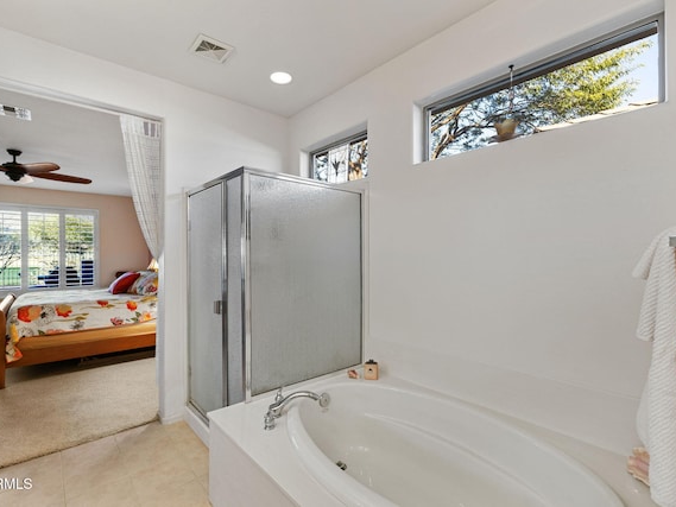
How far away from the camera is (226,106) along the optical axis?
9.57 ft

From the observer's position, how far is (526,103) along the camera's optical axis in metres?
1.94

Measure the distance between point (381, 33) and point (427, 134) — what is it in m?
0.66

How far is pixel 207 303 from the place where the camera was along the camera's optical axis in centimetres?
242

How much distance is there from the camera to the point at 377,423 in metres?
2.11

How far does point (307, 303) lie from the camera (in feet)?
7.66

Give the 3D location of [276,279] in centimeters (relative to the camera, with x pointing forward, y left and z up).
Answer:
(218, 38, -16)

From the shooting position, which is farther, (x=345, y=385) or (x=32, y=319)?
(x=32, y=319)

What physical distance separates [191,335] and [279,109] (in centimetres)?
205

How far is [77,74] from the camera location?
87.6 inches

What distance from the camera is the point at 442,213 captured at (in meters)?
2.12

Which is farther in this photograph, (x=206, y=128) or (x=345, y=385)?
(x=206, y=128)

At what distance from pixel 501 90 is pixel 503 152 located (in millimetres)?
439

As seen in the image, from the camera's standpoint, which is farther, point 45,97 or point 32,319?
point 32,319

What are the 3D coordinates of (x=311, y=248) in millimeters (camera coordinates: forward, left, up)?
(2363, 178, 32)

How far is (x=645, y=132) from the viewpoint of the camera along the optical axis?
147cm

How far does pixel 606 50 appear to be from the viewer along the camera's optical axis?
170cm

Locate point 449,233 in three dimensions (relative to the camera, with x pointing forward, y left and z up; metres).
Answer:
(2.09, -0.65, 0.12)

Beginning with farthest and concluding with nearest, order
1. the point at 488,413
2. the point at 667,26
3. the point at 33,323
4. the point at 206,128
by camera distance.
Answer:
the point at 33,323, the point at 206,128, the point at 488,413, the point at 667,26

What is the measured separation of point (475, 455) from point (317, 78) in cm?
258

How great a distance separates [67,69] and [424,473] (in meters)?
3.17

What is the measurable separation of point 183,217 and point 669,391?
2.71 meters

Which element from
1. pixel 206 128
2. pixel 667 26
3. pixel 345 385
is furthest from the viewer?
pixel 206 128
